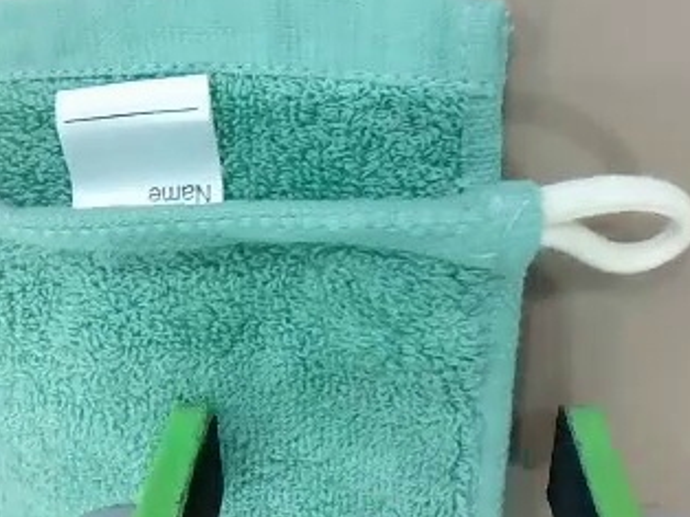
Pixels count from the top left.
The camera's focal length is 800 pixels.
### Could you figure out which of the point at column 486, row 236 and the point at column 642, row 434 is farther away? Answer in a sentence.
Of the point at column 486, row 236 and the point at column 642, row 434, the more distant from the viewpoint is the point at column 642, row 434.

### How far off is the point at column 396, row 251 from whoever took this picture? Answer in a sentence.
Relative to the camera, the point at column 396, row 251 sits at a depth of 135 mm.

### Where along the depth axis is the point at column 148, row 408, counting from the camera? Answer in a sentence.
The distance from the camera to the point at column 148, row 408 is 149 mm.

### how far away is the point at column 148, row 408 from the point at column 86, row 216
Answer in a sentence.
A string stretched from the point at column 86, row 216 to the point at column 148, row 408 would measure 38 mm.

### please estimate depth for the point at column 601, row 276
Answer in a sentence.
The camera is separated from the point at column 601, row 276 by 144 mm.

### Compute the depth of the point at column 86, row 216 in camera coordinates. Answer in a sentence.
As far as I can tell, the point at column 86, row 216 is 142 mm from the camera.

